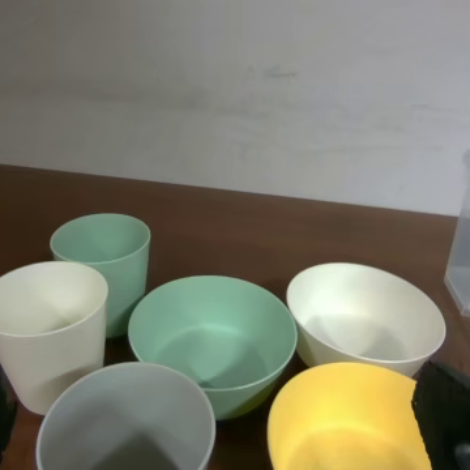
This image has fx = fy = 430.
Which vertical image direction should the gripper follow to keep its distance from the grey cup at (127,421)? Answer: up
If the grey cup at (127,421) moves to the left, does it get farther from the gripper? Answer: yes
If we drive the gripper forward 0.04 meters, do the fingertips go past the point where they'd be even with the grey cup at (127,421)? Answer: no
